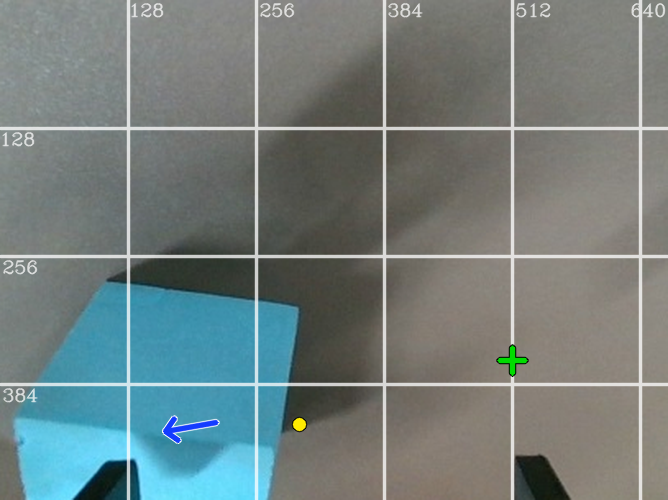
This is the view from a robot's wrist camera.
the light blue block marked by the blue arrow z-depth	15.6 centimetres.
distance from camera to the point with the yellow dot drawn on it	23.1 centimetres.
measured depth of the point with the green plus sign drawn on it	21.1 centimetres.
